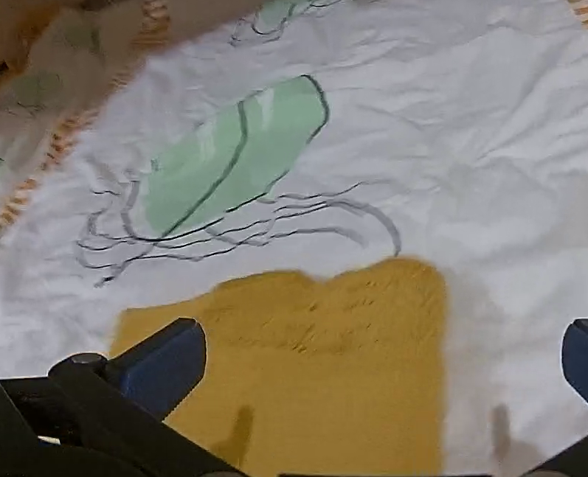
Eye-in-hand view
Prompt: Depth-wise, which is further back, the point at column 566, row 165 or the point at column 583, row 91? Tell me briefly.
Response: Probably the point at column 583, row 91.

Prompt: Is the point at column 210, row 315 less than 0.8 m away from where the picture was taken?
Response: yes

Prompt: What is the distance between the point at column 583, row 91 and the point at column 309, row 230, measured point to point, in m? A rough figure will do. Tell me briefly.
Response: roughly 0.21 m

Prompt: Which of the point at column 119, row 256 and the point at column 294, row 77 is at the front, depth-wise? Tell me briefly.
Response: The point at column 119, row 256 is closer to the camera.

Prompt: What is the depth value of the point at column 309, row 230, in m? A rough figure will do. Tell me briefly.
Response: Maybe 0.36 m.

